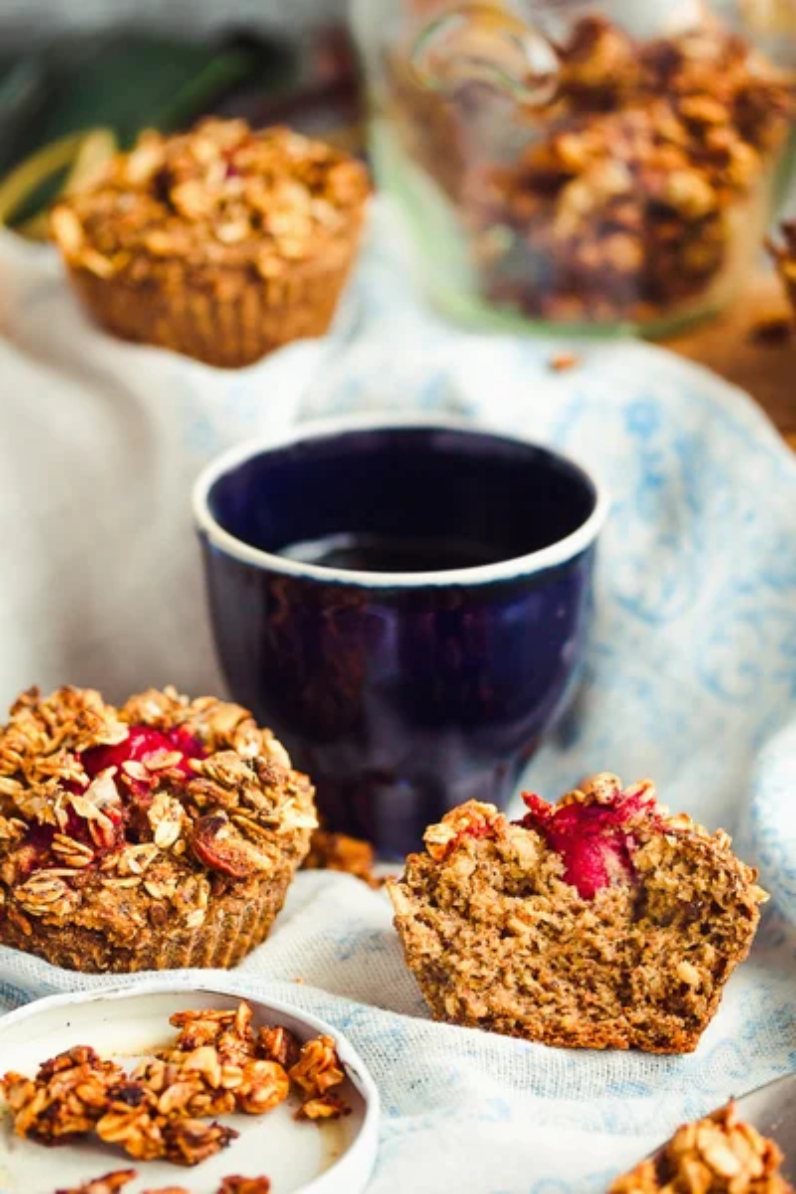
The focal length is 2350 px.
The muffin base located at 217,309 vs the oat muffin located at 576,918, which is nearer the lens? The oat muffin
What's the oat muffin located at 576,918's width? Approx. 0.066 m
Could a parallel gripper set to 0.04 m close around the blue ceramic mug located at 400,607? No
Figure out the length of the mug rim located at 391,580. Approx. 0.085 m
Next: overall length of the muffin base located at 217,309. Approx. 0.059 m
